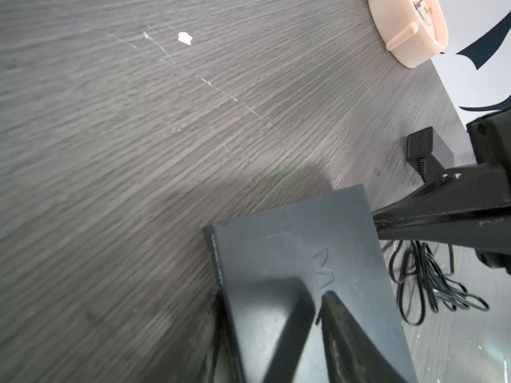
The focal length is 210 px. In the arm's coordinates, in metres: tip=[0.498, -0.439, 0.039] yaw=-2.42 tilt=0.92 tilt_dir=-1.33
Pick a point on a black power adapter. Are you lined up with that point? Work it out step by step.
Black power adapter: at (430, 156)
Spot straight below the gripper: (268, 306)
Error right in the image ≈ 0.191 m
Error up in the image ≈ 0.111 m
Image right, in the arm's axes = (cos(yaw), sin(yaw)) = (cos(-2.42), sin(-2.42)) = (-0.751, -0.661)
Image up, in the arm's axes = (-sin(yaw), cos(yaw)) = (0.661, -0.751)
Move = error right * image right + error up * image up = 0.191 * (-0.751, -0.661) + 0.111 * (0.661, -0.751) = (-0.070, -0.210) m
New position = tip + move = (0.498, -0.439) + (-0.070, -0.210) = (0.428, -0.649) m
Distance to move = sqrt((-0.070)^2 + (-0.210)^2) = 0.221 m
Lined up (within 0.02 m)? 0.221 >= 0.02, so no
